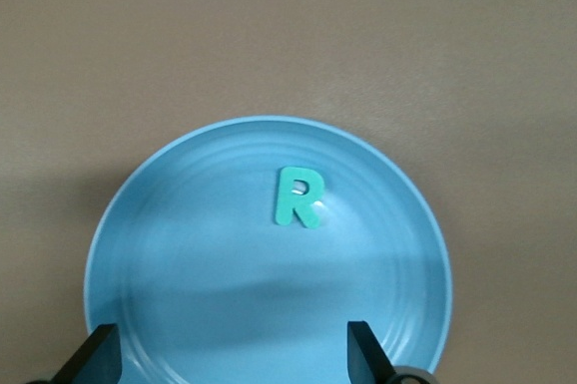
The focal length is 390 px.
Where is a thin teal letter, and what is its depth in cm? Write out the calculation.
Position in the image: (291, 200)
Edges: (298, 216), (303, 168)
Apparent size = √((303 − 298)² + (216 − 168)²) = 48 px
True size ≈ 2.7 cm
Distance = focal length × true size / apparent size = 390 × 2.7 / 48 = 21.9 cm
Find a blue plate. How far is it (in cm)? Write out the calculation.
Position in the image: (232, 302)
Edges: (87, 270), (449, 270)
Apparent size = 449 − 87 = 362 px
True size ≈ 19.2 cm
Distance = focal length × true size / apparent size = 390 × 19.2 / 362 = 20.7 cm
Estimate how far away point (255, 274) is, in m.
0.225
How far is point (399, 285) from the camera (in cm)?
22.1
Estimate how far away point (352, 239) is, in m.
0.224
